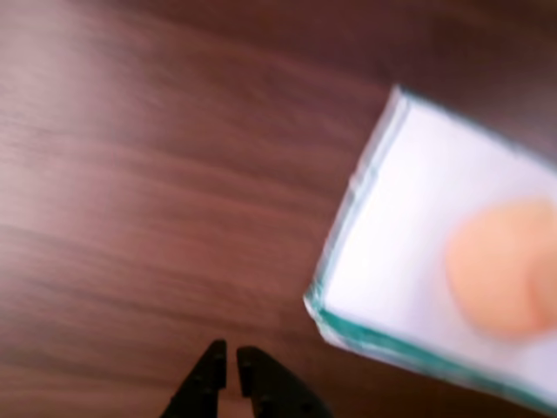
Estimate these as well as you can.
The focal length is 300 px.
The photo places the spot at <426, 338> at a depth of 251 millimeters.
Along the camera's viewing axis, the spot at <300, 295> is 240 millimeters out.
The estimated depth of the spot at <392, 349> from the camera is 249 millimeters.
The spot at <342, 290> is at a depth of 243 millimeters.
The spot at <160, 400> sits 231 millimeters from the camera.
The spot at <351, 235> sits 243 millimeters from the camera.
